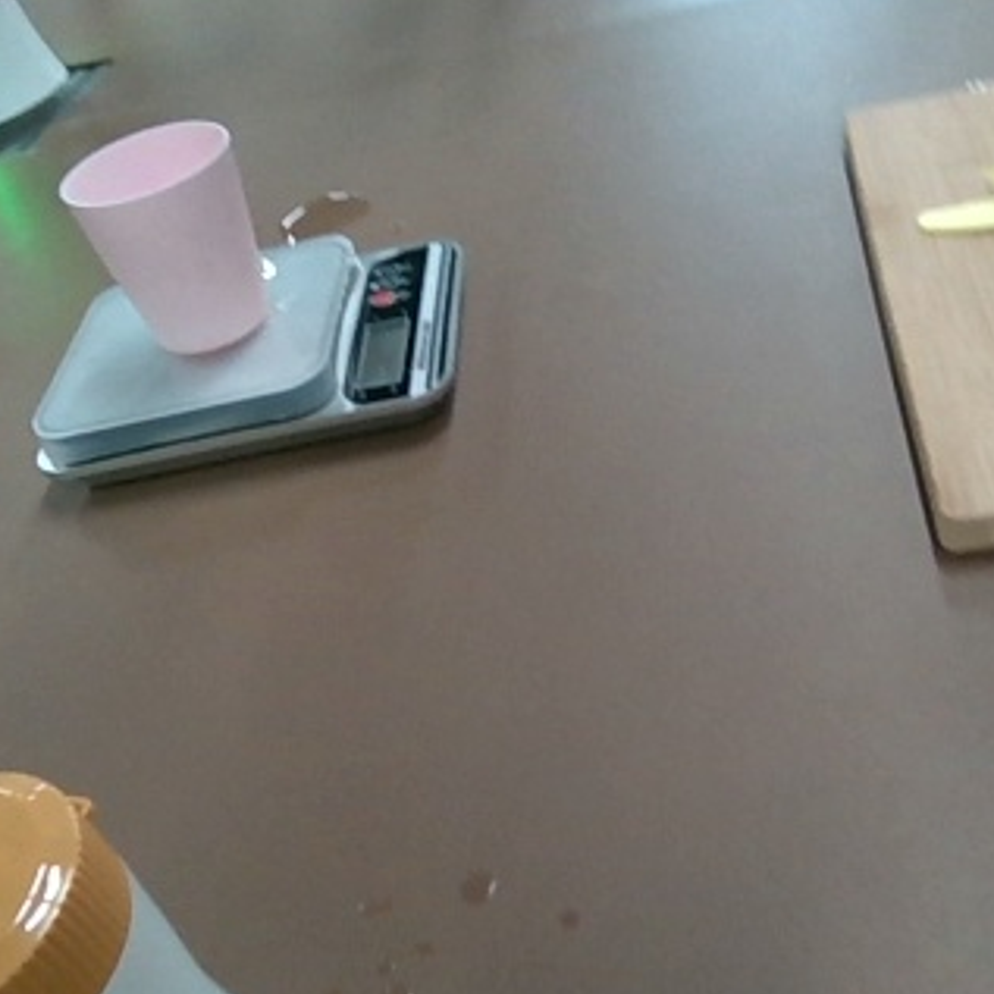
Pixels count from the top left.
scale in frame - yes
